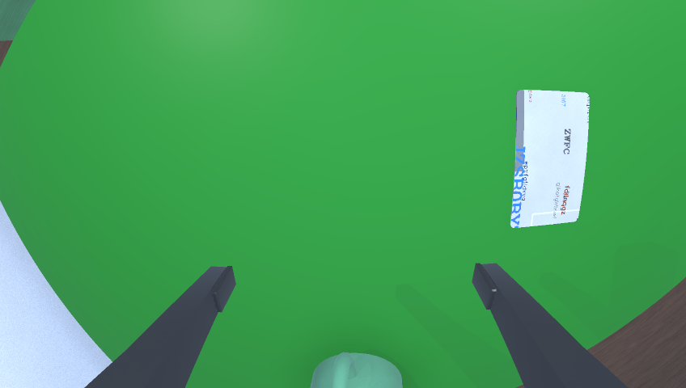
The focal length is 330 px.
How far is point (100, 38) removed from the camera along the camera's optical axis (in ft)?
0.555

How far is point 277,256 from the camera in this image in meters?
0.210

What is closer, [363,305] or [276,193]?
[276,193]

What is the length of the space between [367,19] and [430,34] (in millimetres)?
35

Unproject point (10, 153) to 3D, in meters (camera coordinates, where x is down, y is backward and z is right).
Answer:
(-0.042, -0.209, -0.340)

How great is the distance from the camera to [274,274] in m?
0.216

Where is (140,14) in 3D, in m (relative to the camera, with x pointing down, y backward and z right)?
(-0.117, -0.163, -0.133)

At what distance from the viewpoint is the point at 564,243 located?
19.0 centimetres

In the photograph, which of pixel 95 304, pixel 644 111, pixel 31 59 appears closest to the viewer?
pixel 644 111

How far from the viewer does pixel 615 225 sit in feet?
0.596

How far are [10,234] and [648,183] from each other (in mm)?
646

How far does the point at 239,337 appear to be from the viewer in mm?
241

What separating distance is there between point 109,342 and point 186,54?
31.7cm

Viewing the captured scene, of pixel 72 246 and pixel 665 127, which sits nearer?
pixel 665 127

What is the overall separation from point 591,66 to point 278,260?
0.785ft

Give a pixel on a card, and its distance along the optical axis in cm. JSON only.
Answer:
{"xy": [549, 157], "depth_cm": 17.2}

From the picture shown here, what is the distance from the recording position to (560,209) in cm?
18.2

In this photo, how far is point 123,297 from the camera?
0.244m
